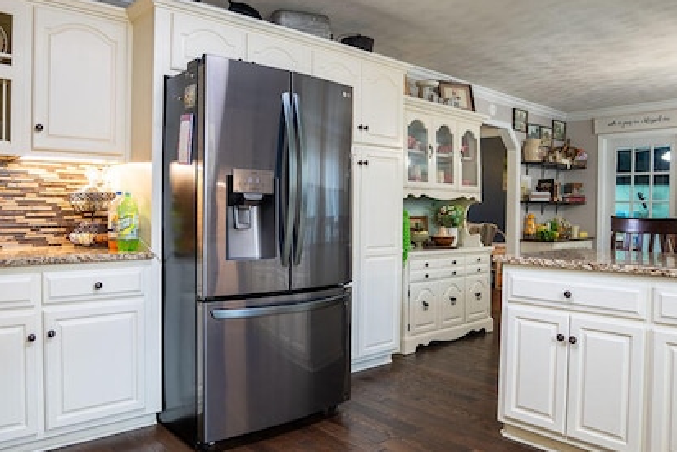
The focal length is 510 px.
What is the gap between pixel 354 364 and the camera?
3.59 meters

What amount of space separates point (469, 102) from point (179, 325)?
11.9 ft

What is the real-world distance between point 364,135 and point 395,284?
3.65ft

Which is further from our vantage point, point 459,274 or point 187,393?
point 459,274

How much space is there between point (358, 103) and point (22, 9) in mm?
2029

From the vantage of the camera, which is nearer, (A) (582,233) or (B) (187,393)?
(B) (187,393)

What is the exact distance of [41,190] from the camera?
8.90 ft

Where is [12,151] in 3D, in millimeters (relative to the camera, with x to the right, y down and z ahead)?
(-1553, -355, 2330)

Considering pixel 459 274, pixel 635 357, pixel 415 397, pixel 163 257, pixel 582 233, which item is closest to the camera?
pixel 635 357

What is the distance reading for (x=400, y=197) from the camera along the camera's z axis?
12.7ft

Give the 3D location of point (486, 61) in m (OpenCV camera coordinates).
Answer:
(1.30, -1.47, 4.72)

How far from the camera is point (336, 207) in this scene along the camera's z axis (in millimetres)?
2805

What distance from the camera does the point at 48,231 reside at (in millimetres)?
2734

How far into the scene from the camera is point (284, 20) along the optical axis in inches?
126

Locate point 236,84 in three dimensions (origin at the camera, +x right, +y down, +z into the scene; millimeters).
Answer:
(-484, -667, 2392)

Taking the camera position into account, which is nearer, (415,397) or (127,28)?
(127,28)

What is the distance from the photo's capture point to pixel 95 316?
7.77 feet

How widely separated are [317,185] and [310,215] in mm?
162

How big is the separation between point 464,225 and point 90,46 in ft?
11.4

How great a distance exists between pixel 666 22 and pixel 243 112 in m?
3.22

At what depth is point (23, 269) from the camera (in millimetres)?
2162

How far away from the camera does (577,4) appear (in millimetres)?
3498

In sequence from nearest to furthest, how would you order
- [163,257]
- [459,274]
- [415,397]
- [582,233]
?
1. [163,257]
2. [415,397]
3. [459,274]
4. [582,233]
